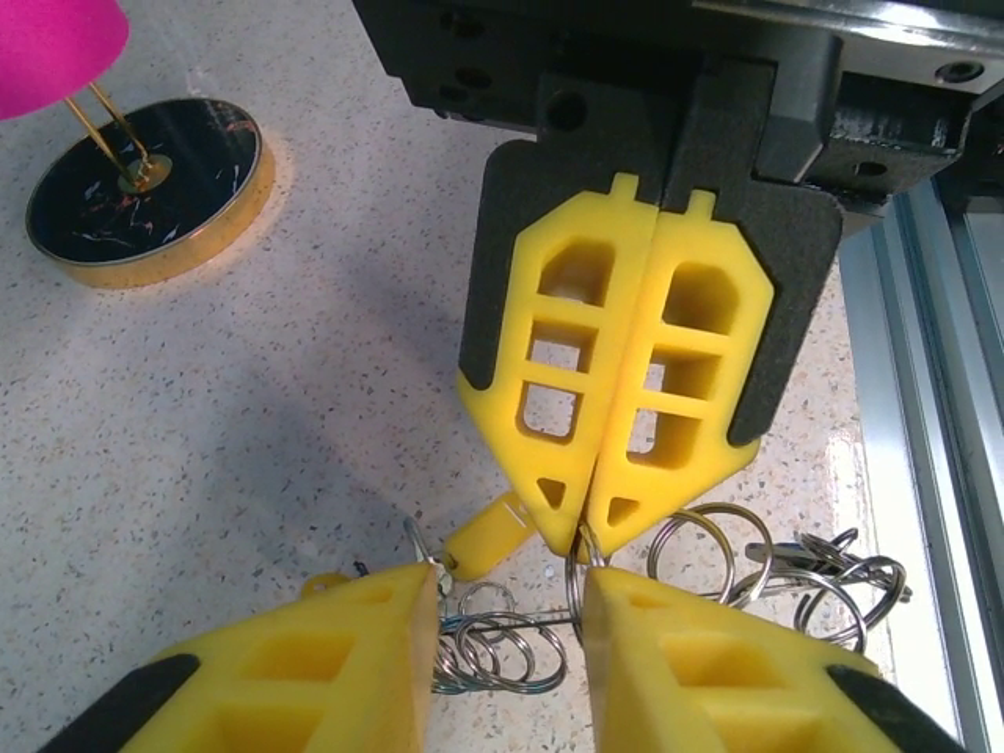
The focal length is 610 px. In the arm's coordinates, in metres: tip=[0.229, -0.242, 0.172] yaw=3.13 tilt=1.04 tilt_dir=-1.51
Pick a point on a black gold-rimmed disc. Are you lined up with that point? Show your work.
Black gold-rimmed disc: pixel (110, 236)
Spot straight below the gripper: (566, 695)
Gap right in the picture ≈ -0.259 m
Gap up in the picture ≈ 0.240 m
Picture right, in the arm's axes = (cos(yaw), sin(yaw)) = (cos(3.13), sin(3.13)) = (-1.000, 0.012)
Picture up, in the arm's axes = (-sin(yaw), cos(yaw)) = (-0.012, -1.000)
Move = gap right * picture right + gap up * picture up = -0.259 * (-1.000, 0.012) + 0.240 * (-0.012, -1.000) = (0.256, -0.243) m
New position = tip + move = (0.229, -0.242) + (0.256, -0.243) = (0.485, -0.485) m
Length of the move = sqrt(0.256^2 + (-0.243)^2) = 0.353 m
Lined up (within 0.02 m)? 0.353 >= 0.02, so no
